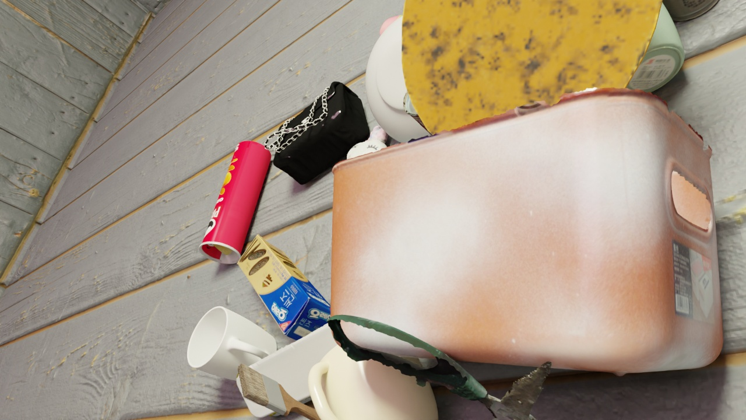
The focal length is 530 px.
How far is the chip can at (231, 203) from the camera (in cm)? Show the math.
Edges: (259, 143), (216, 261)
True size across the view ≈ 22.2 cm
Apparent size = √((259 - 216)² + (261 - 143)²) = 126 px
Depth = focal length · true size / apparent size = 530 · 22.2 / 126 = 93.4 cm
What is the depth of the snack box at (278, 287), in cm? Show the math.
Edges: (247, 245), (317, 329)
True size across the view ≈ 14.7 cm
Apparent size = √((317 - 247)² + (329 - 245)²) = 109 px
Depth = focal length · true size / apparent size = 530 · 14.7 / 109 = 71.5 cm
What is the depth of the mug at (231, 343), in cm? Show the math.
Edges: (204, 314), (274, 352)
True size across the view ≈ 10.2 cm
Apparent size = √((274 - 204)² + (352 - 314)²) = 80 px
Depth = focal length · true size / apparent size = 530 · 10.2 / 80 = 67.6 cm
